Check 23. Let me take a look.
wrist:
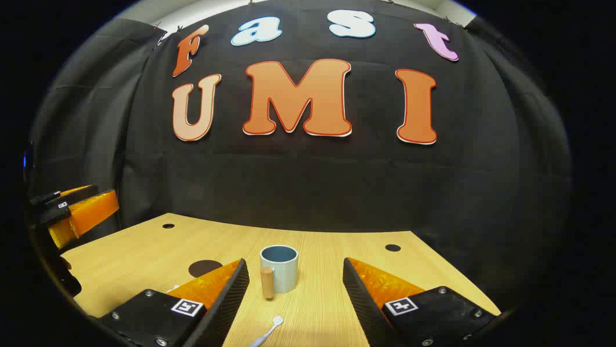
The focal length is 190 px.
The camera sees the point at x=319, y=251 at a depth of 52.2 cm.
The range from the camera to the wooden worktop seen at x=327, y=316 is 24.1 cm.
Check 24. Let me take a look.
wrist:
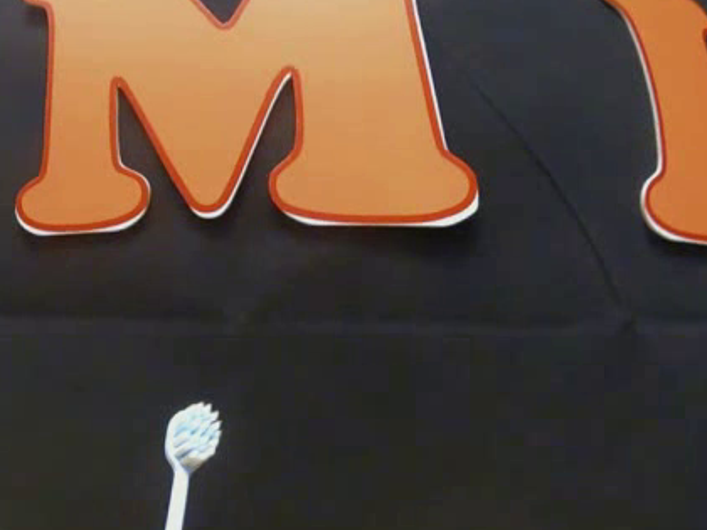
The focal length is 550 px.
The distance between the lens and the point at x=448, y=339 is 41.2 cm.
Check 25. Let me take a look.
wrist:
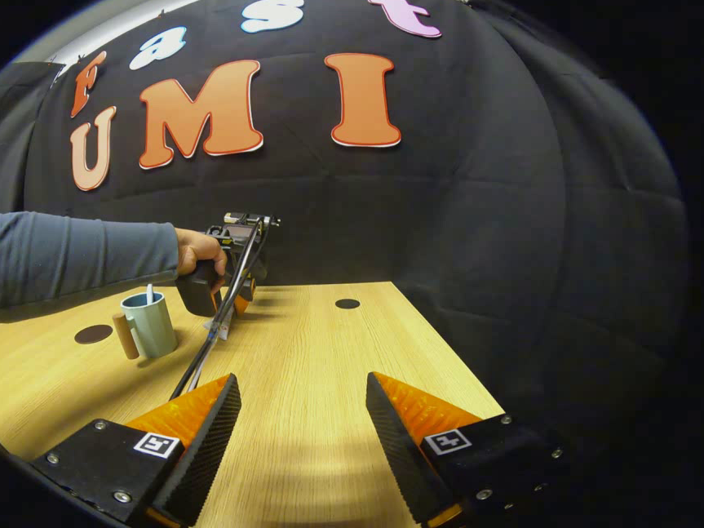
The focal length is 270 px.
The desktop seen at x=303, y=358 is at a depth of 35.5 cm.
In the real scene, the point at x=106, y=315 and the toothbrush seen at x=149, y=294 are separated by 27.8 cm, point to point.
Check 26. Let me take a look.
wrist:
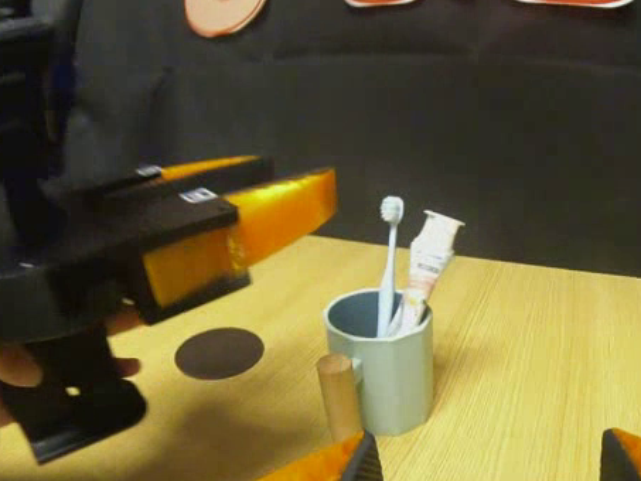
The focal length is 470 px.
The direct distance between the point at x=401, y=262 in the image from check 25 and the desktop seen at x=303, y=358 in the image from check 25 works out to 41.0 cm.
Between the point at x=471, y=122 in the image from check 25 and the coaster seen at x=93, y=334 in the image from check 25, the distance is 102.9 cm.
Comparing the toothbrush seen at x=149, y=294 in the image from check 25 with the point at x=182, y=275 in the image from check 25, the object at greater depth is the toothbrush seen at x=149, y=294 in the image from check 25.
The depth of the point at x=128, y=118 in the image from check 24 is 39.8 cm.
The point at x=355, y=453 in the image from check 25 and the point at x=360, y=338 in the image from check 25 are 24.2 cm apart.
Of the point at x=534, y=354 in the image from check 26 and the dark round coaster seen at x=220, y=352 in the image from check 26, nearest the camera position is the point at x=534, y=354 in the image from check 26.
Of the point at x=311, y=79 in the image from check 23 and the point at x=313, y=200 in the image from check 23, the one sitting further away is the point at x=313, y=200 in the image from check 23.
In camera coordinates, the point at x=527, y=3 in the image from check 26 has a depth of 41.5 cm.
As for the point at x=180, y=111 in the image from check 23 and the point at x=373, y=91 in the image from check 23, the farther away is the point at x=180, y=111 in the image from check 23.
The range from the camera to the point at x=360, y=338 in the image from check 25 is 41.9 cm.
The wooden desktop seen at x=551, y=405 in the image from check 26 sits 31.6 cm from the camera.
